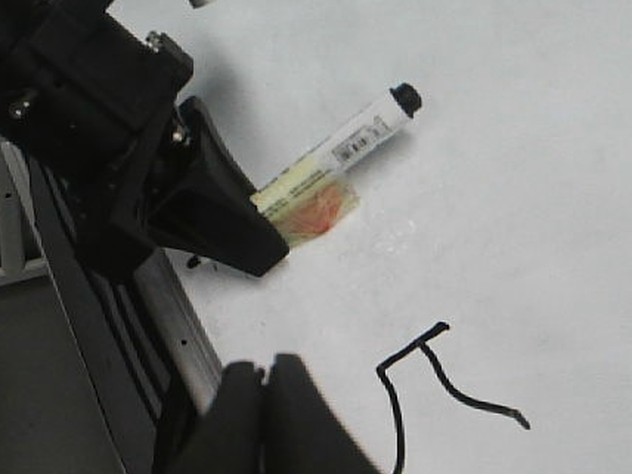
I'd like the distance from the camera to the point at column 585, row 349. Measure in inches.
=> It's about 10.7 in away.
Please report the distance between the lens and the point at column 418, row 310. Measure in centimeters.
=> Approximately 30.5 cm.
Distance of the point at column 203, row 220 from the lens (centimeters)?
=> It's about 31.0 cm away.
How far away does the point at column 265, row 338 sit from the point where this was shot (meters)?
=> Roughly 0.336 m.
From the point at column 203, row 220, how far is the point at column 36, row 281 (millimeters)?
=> It's about 1232 mm.
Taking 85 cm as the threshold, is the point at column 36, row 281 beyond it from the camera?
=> yes
